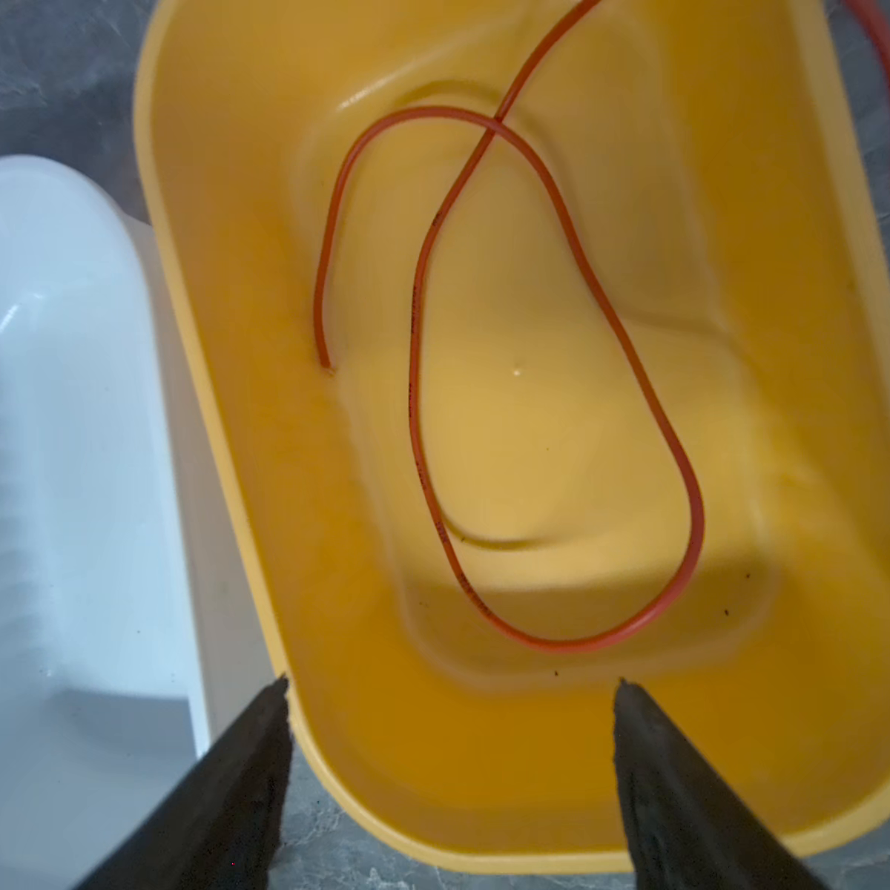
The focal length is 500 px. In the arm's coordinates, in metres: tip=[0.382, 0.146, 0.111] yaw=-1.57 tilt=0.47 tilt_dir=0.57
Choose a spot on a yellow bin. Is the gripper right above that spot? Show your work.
Yellow bin: pixel (848, 461)
Spot straight below the gripper: (512, 552)
Error right in the picture: about 0.086 m
Error up in the picture: about 0.041 m
Picture right, in the arm's axes = (cos(yaw), sin(yaw)) = (cos(-1.57), sin(-1.57)) = (0.001, -1.000)
Picture up, in the arm's axes = (-sin(yaw), cos(yaw)) = (1.000, 0.001)
Move = error right * picture right + error up * picture up = 0.086 * (0.001, -1.000) + 0.041 * (1.000, 0.001) = (0.041, -0.086) m
Target = tip + move = (0.382, 0.146) + (0.041, -0.086) = (0.423, 0.060) m
Length of the move = sqrt(0.041^2 + (-0.086)^2) = 0.095 m
Lined up (within 0.02 m)? 0.095 >= 0.02, so no
